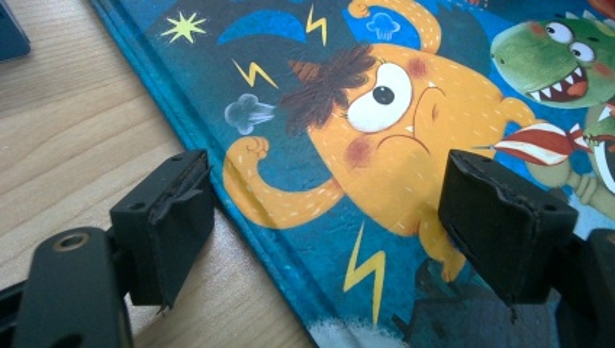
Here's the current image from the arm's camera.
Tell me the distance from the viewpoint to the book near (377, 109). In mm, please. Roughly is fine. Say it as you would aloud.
One hundred seventeen millimetres
